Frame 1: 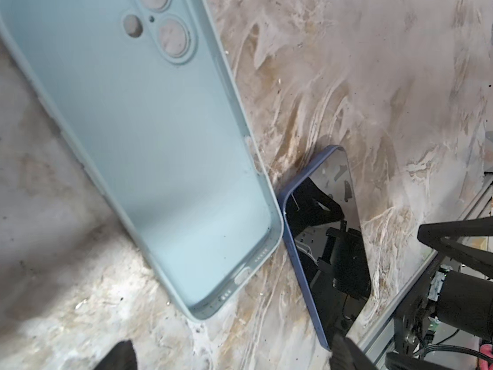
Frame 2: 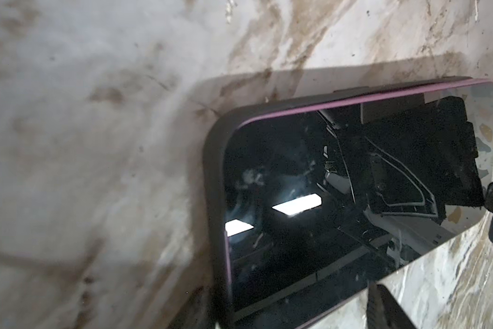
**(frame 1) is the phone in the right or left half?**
right

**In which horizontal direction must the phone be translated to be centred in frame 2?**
left

